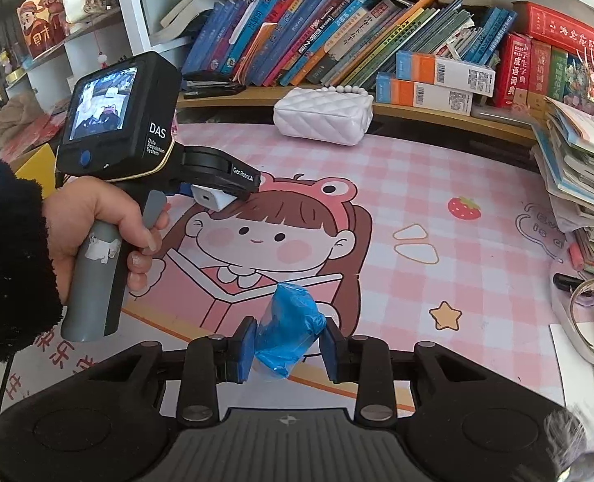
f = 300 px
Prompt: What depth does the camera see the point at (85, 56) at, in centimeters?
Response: I'd say 63.5 centimeters.

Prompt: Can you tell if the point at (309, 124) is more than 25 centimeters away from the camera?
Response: Yes.

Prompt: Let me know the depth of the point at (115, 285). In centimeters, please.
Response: Its depth is about 15.8 centimeters.

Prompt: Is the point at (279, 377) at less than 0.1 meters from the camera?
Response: No.

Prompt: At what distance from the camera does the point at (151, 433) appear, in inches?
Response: 1.8 inches, roughly.

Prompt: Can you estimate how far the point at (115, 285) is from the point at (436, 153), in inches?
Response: Roughly 15.3 inches in a straight line.

